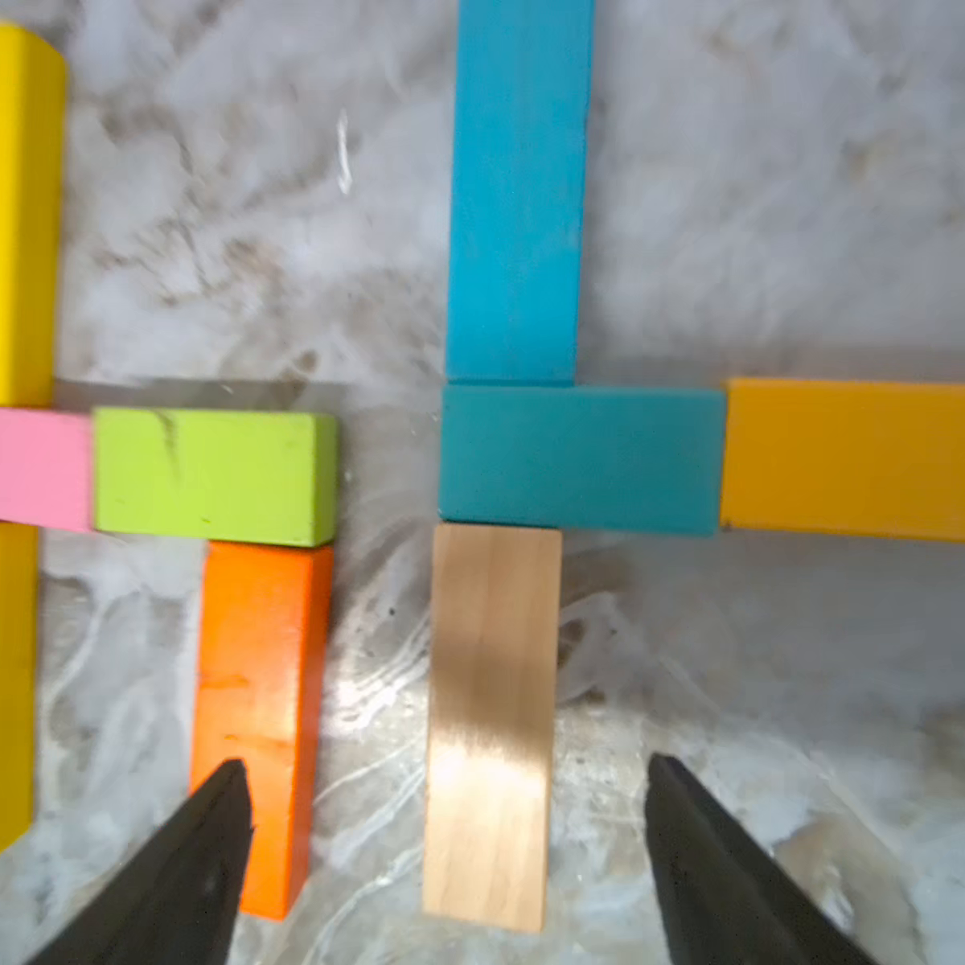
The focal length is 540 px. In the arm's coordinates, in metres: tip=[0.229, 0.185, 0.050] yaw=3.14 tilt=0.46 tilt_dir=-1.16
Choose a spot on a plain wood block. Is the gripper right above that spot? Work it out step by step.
Plain wood block: at (488, 667)
Going straight down, the gripper lands at: (480, 706)
Offset right in the image ≈ 0.001 m
Offset up in the image ≈ 0.008 m
Image right, in the arm's axes = (cos(yaw), sin(yaw)) = (cos(3.14), sin(3.14)) = (-1.000, 0.002)
Image up, in the arm's axes = (-sin(yaw), cos(yaw)) = (-0.002, -1.000)
Move = offset right × image right + offset up × image up = 0.001 × (-1.000, 0.002) + 0.008 × (-0.002, -1.000) = (-0.001, -0.008) m
New position = tip + move = (0.229, 0.185) + (-0.001, -0.008) = (0.228, 0.177) m
Length of the move = √((-0.001)² + (-0.008)²) = 0.008 m
Lined up (within 0.02 m)? 0.008 < 0.02, so yes
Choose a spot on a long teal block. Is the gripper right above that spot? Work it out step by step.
Long teal block: at (518, 191)
Going straight down, the gripper lands at: (480, 706)
Offset right in the image ≈ 0.007 m
Offset up in the image ≈ 0.107 m
Image right, in the arm's axes = (cos(yaw), sin(yaw)) = (cos(3.14), sin(3.14)) = (-1.000, 0.002)
Image up, in the arm's axes = (-sin(yaw), cos(yaw)) = (-0.002, -1.000)
Move = offset right × image right + offset up × image up = 0.007 × (-1.000, 0.002) + 0.107 × (-0.002, -1.000) = (-0.007, -0.107) m
New position = tip + move = (0.229, 0.185) + (-0.007, -0.107) = (0.222, 0.078) m
Length of the move = √((-0.007)² + (-0.107)²) = 0.107 m
Lined up (within 0.02 m)? 0.107 ≥ 0.02, so no
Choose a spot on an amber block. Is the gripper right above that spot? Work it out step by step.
Amber block: at (893, 464)
Going straight down, the gripper lands at: (480, 706)
Offset right in the image ≈ 0.082 m
Offset up in the image ≈ 0.053 m
Image right, in the arm's axes = (cos(yaw), sin(yaw)) = (cos(3.14), sin(3.14)) = (-1.000, 0.002)
Image up, in the arm's axes = (-sin(yaw), cos(yaw)) = (-0.002, -1.000)
Move = offset right × image right + offset up × image up = 0.082 × (-1.000, 0.002) + 0.053 × (-0.002, -1.000) = (-0.082, -0.053) m
New position = tip + move = (0.229, 0.185) + (-0.082, -0.053) = (0.147, 0.132) m
Length of the move = √((-0.082)² + (-0.053)²) = 0.098 m
Lined up (within 0.02 m)? 0.098 ≥ 0.02, so no
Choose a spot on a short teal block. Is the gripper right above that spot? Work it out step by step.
Short teal block: at (576, 460)
Going straight down, the gripper lands at: (480, 706)
Offset right in the image ≈ 0.020 m
Offset up in the image ≈ 0.053 m
Image right, in the arm's axes = (cos(yaw), sin(yaw)) = (cos(3.14), sin(3.14)) = (-1.000, 0.002)
Image up, in the arm's axes = (-sin(yaw), cos(yaw)) = (-0.002, -1.000)
Move = offset right × image right + offset up × image up = 0.020 × (-1.000, 0.002) + 0.053 × (-0.002, -1.000) = (-0.020, -0.053) m
New position = tip + move = (0.229, 0.185) + (-0.020, -0.053) = (0.209, 0.132) m
Length of the move = √((-0.020)² + (-0.053)²) = 0.057 m
Lined up (within 0.02 m)? 0.057 ≥ 0.02, so no
